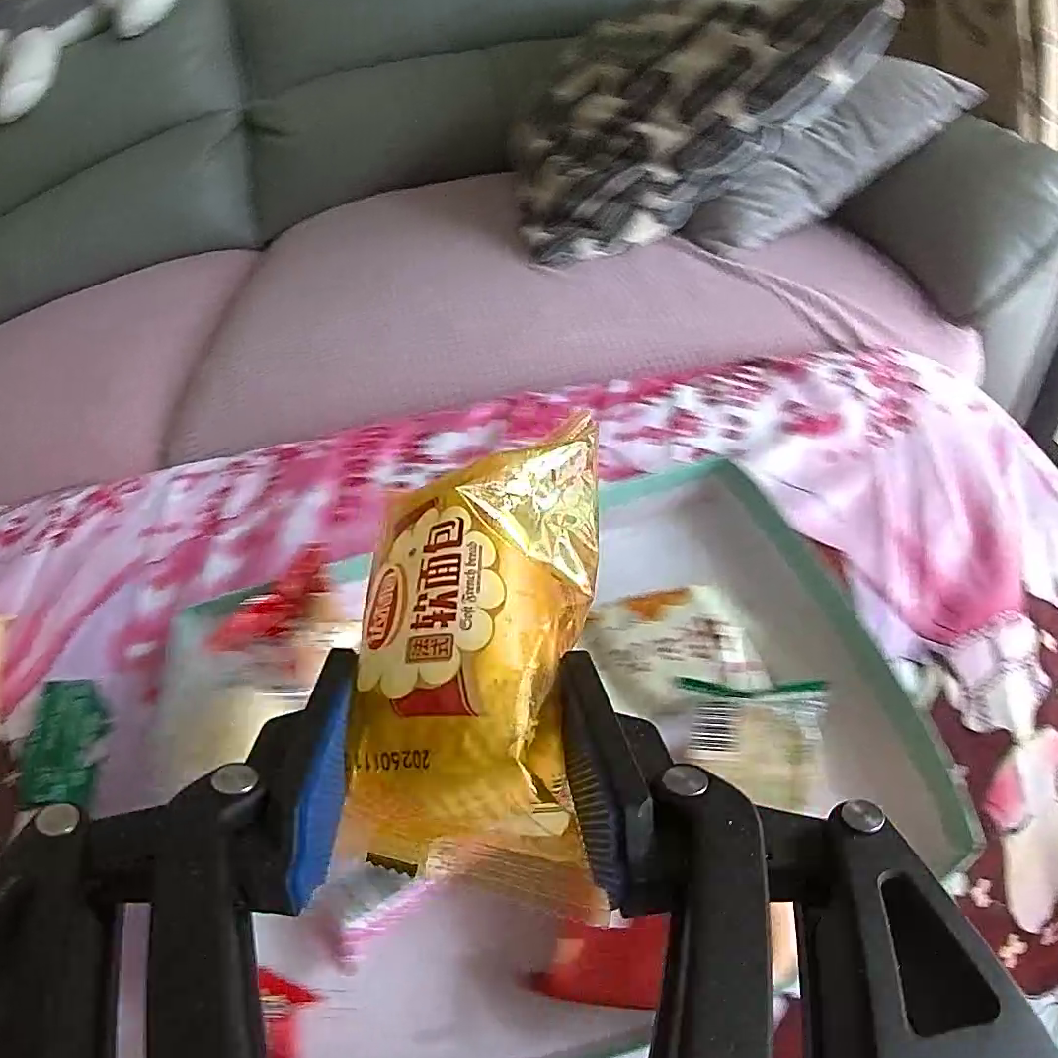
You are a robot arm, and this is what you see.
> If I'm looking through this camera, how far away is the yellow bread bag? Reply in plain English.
Roughly 11.1 cm.
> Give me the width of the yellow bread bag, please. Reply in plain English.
4.1 cm
